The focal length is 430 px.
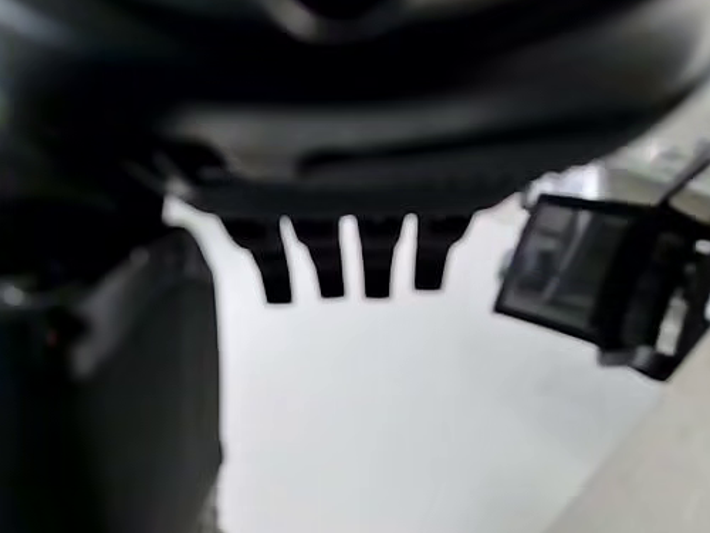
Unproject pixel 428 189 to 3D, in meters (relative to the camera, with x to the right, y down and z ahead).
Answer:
(0.012, -0.013, 0.073)

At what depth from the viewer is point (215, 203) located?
0.074 metres

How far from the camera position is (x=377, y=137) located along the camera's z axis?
6.2cm

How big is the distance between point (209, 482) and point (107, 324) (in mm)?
50

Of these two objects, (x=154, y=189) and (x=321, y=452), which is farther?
(x=321, y=452)

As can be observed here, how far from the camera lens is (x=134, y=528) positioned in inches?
2.82

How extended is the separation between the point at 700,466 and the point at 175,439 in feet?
1.499

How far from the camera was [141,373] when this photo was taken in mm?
70

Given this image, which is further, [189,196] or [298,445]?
[298,445]

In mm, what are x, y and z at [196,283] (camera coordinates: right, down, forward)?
(-29, 3, 81)

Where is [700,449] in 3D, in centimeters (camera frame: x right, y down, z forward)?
(31.2, 16.5, 36.1)

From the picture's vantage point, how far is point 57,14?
5.1 centimetres

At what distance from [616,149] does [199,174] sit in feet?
0.199

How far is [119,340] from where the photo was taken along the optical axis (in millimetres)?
65

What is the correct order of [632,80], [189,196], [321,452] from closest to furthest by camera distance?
[632,80], [189,196], [321,452]

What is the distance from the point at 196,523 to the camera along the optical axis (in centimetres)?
8.7

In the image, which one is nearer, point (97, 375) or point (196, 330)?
point (97, 375)

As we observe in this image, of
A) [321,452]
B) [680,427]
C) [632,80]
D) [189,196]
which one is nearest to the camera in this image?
[632,80]

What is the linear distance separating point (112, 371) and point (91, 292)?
13mm

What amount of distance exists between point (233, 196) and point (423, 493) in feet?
3.318

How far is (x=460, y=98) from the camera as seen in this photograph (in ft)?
0.189

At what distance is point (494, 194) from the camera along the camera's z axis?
7.6 centimetres
